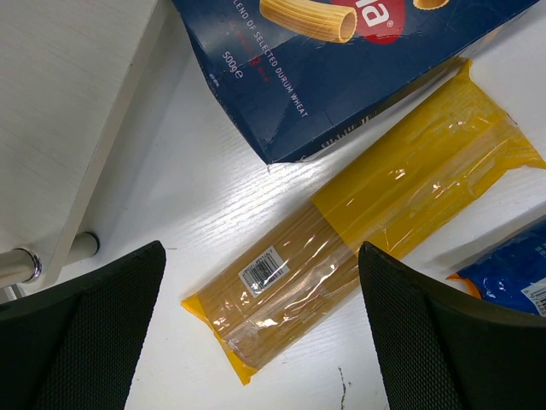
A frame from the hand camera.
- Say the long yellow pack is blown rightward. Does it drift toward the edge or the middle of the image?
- The edge.
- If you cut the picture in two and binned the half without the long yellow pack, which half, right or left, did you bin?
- Left.
